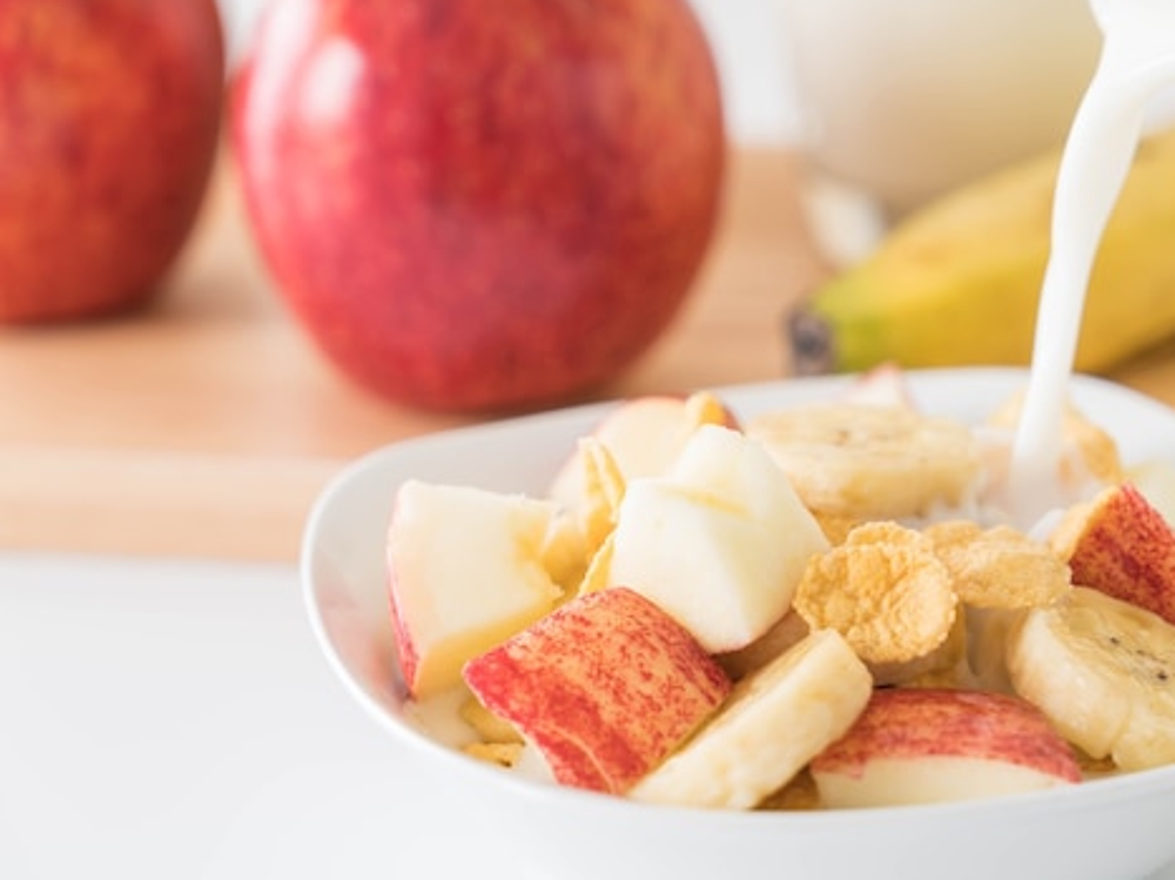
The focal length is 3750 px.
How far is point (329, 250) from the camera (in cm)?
62.5
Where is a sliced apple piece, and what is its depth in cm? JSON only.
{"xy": [601, 689], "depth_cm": 44.5}
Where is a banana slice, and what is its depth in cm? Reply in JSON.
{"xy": [1128, 682], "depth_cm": 45.3}
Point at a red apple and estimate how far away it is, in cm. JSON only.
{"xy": [480, 152], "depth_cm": 61.4}
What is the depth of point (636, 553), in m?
0.47
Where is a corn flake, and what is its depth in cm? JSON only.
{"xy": [881, 596], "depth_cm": 45.7}
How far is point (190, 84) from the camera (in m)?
0.68
